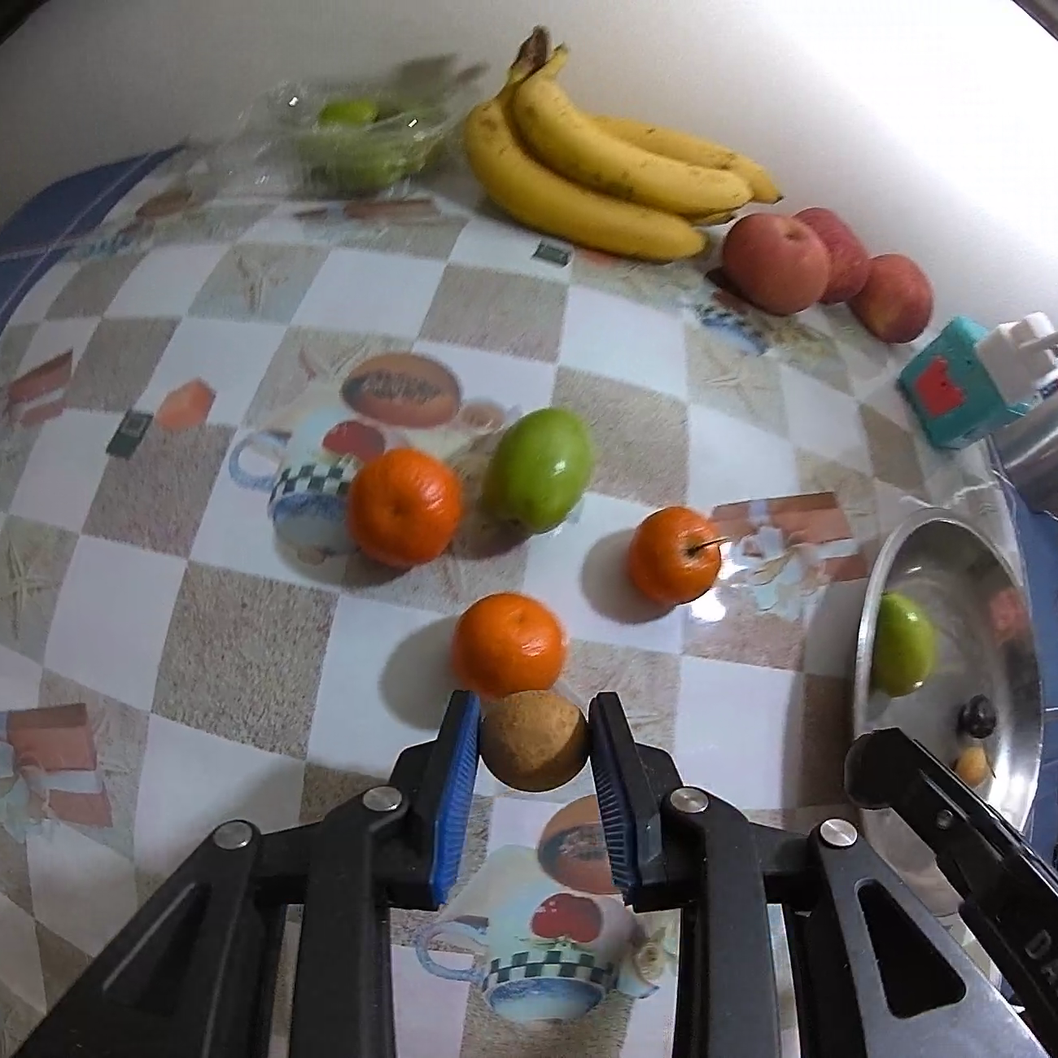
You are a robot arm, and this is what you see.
far object the green fruit at (540, 468) vs the steel bowl	the steel bowl
required jaw opening for the green fruit at (540, 468)	3.3 centimetres
distance the green fruit at (540, 468) to the steel bowl at (937, 560)	25.4 centimetres
